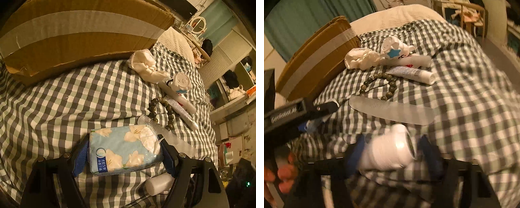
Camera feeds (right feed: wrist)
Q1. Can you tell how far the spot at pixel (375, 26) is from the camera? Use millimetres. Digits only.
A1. 356

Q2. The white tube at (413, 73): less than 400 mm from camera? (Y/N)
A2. Y

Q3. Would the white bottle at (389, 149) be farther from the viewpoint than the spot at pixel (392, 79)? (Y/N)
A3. N

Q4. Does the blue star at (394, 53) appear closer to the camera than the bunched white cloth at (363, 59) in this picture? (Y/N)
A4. Y

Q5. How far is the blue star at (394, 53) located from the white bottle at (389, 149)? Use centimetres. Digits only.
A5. 17.7

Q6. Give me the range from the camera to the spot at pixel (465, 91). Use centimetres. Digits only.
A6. 11.3

